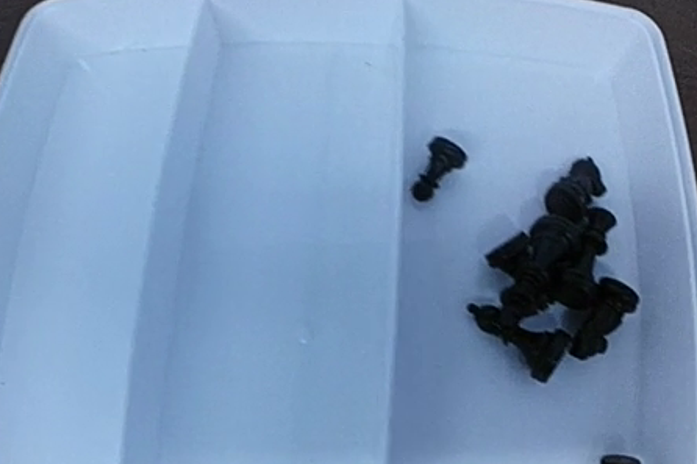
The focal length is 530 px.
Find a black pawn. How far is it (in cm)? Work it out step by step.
Pixel: (449, 158)
Opposite edges: (411, 190), (455, 143)
Size in the image = √((455 − 411)² + (190 − 143)²) = 64 px
Actual size ≈ 2.4 cm
Distance from the camera = focal length × actual size ÷ size in the image = 530 × 2.4 ÷ 64 = 19.9 cm
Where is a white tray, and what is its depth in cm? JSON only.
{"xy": [210, 353], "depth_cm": 18.7}
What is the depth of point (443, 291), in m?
0.19
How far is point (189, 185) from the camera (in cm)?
19.8
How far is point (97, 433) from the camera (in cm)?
18.3
